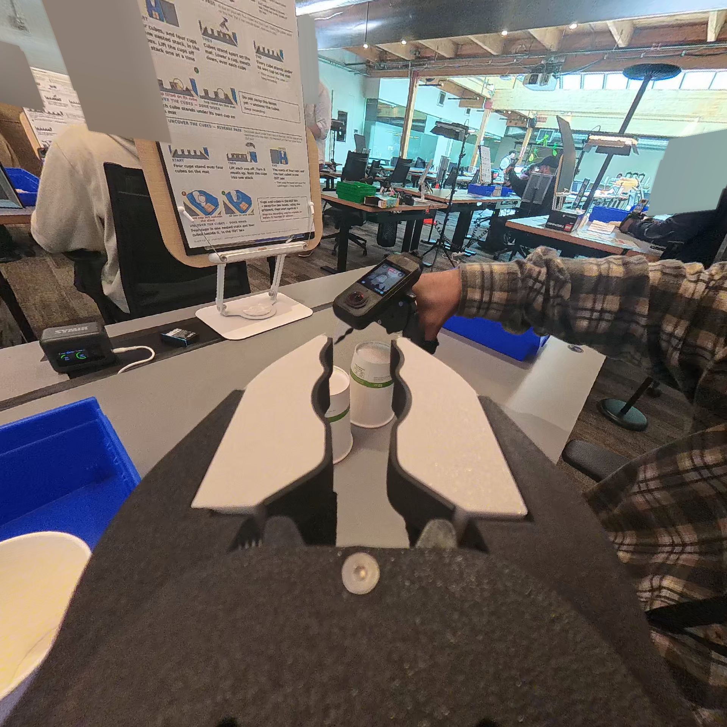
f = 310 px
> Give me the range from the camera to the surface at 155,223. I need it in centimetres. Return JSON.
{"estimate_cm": 100.0}
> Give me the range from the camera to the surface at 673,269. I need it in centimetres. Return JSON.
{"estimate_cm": 35.4}
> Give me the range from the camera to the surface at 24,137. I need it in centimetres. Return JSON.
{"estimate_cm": 229.8}
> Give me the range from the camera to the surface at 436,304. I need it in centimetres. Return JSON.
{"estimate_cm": 38.8}
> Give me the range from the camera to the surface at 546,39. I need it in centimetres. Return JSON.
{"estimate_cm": 498.7}
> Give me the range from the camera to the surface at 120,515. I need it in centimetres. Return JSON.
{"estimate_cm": 6.0}
